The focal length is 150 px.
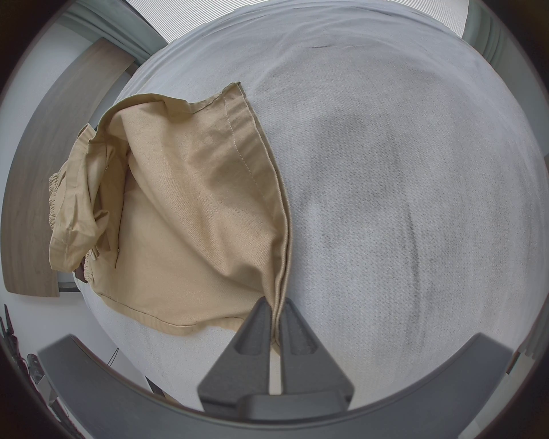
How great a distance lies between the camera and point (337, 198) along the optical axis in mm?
88

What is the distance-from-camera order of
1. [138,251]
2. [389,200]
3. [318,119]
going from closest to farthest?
[389,200], [318,119], [138,251]

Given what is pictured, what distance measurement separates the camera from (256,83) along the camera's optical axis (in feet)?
0.402

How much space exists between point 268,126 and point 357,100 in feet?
0.257

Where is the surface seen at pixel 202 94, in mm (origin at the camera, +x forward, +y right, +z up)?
(147, -94, 166)

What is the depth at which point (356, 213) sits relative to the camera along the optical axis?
0.273ft

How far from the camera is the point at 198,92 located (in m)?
0.152

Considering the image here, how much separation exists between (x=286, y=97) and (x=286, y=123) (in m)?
0.034

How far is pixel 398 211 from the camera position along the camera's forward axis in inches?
2.93

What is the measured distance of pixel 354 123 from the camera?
0.292 ft

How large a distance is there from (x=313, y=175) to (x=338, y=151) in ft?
0.081

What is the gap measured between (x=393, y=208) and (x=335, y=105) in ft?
0.294

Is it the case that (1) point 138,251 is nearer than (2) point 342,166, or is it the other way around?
(2) point 342,166

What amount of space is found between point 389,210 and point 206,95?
0.227 metres

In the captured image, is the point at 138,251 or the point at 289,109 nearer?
the point at 289,109

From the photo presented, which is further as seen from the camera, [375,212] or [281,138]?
[281,138]

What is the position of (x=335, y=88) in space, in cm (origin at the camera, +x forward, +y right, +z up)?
(9.8, 5.4, 11.5)

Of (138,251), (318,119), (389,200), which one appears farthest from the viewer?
(138,251)

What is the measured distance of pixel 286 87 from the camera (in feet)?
0.364

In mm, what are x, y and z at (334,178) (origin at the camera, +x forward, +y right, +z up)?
(91, 39, 27)

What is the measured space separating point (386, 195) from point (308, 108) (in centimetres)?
9.0

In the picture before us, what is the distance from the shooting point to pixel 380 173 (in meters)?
0.081

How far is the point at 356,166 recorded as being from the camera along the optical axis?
0.086m
